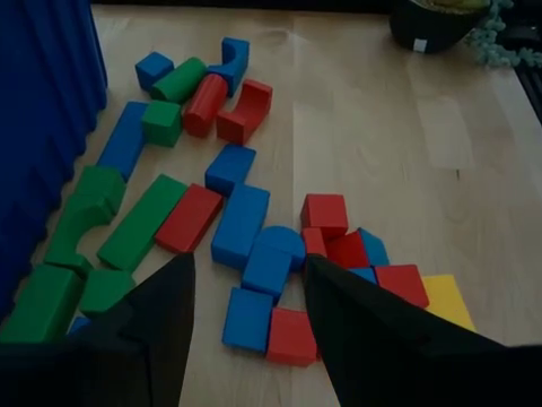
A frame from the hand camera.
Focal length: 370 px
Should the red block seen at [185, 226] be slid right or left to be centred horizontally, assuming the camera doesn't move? right
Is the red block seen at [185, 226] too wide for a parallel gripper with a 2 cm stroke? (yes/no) Yes
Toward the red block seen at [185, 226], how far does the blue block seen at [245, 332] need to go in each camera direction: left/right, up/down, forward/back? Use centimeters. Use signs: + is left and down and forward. (+4.4, -6.8, +5.1)
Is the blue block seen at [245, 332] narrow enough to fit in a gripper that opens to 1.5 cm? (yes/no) No
